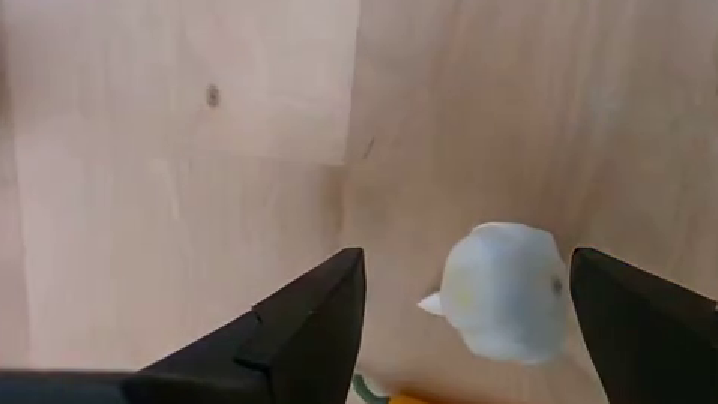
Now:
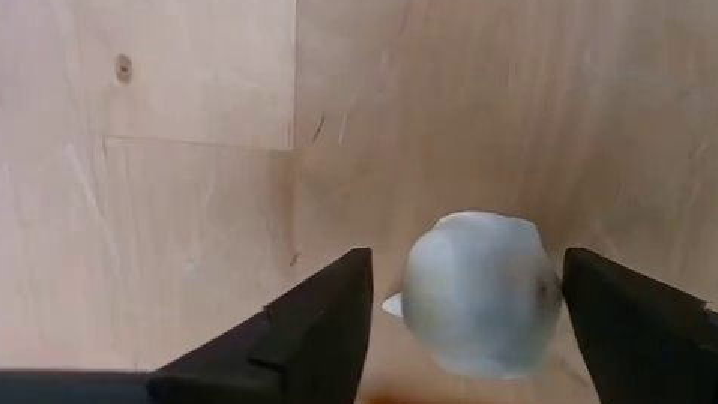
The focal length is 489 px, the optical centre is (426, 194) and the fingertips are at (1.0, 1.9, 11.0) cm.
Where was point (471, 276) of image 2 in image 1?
[495, 271]
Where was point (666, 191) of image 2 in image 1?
[663, 206]
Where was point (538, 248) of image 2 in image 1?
[555, 254]
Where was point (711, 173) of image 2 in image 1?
[702, 191]
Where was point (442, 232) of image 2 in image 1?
[473, 238]
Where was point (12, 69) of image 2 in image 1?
[123, 93]
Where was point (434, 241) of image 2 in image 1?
[466, 246]
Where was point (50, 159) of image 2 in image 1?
[144, 169]
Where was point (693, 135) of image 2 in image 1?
[685, 160]
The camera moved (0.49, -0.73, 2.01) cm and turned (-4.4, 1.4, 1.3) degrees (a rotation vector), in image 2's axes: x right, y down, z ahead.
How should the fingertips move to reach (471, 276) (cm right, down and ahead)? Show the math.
Same point in image 1: (495, 271)
Lens distortion: small
Corrected for the turn = (495, 271) rotated by (4.4, -1.4, -1.3) degrees = (484, 231)
Shift in y = 231 - 276 = -45 px
Pixels from centre = 231 - 194 = 37 px
Depth = (focal length × move down - pixels from centre × move ahead) / shift = (489 × (-0.73) - 37 × 2.01) / (-45) = (-356.97 - 74.37) / (-45) = -431.34 / (-45) = 9.6 cm
Right of the camera = (x - centre x) × depth / focal length = (471 - 426) × 9.6 / 489 = 0.9 cm
Down from the camera = (y - centre y) × depth / focal length = (276 - 194) × 9.6 / 489 = 1.6 cm
Offset = (right, down, depth) - fingertips = (0.9, 1.6, 9.6) - (1.0, 1.9, 11.0) = (-0.1, -0.3, -1.4) cm
Between the fingers? yes
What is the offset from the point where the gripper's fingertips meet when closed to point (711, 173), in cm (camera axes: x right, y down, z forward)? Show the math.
Same point in image 1: (702, 191)
Lens distortion: small
Corrected for the turn = (702, 191) rotated by (4.4, -1.4, -1.3) degrees = (687, 148)
Shift in y = 148 - 173 = -25 px
Pixels from centre = 148 - 194 = -46 px
Depth = (focal length × move down - pixels from centre × move ahead) / shift = (489 × (-0.73) - (-46) × 2.01) / (-25) = (-356.97 - (-92.46)) / (-25) = -264.51 / (-25) = 10.6 cm
Right of the camera = (x - centre x) × depth / focal length = (711 - 426) × 10.6 / 489 = 6.2 cm
Down from the camera = (y - centre y) × depth / focal length = (173 - 194) × 10.6 / 489 = -0.5 cm
Offset = (right, down, depth) - fingertips = (6.2, -0.5, 10.6) - (1.0, 1.9, 11.0) = (5.2, -2.4, -0.4) cm
Between the fingers? no
